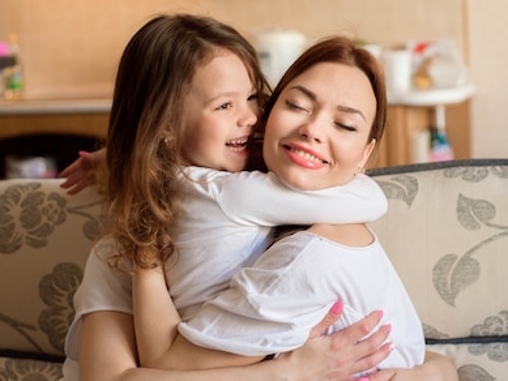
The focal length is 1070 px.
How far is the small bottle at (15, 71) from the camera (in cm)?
501.2
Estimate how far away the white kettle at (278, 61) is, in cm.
436.3
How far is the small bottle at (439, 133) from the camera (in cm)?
436.7
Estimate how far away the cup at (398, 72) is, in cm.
427.0
